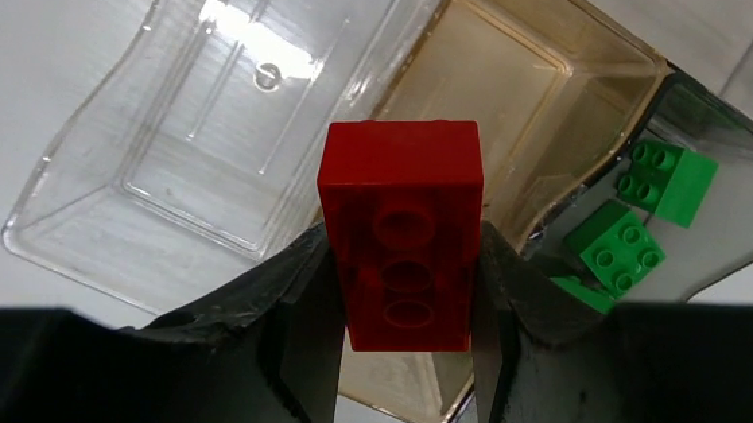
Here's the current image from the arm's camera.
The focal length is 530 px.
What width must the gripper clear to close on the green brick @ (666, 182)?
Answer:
35 mm.
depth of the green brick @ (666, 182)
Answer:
228 mm.
